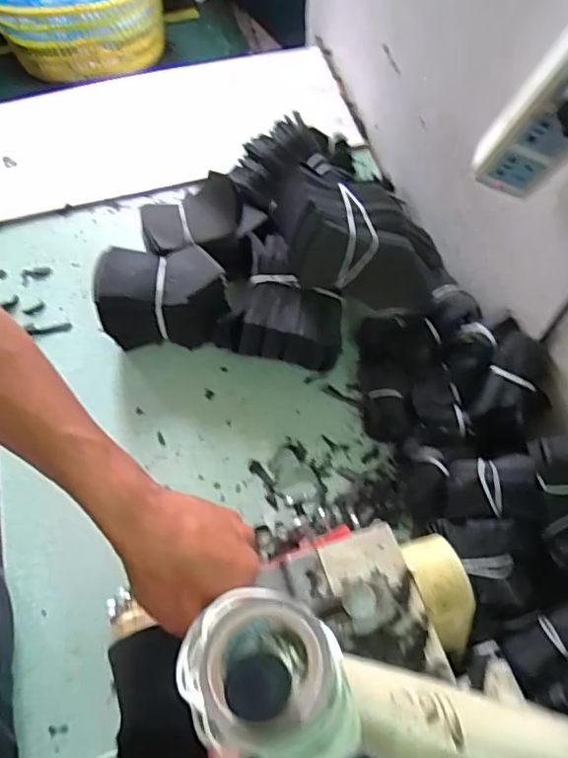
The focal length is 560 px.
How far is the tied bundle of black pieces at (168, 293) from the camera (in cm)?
63.1
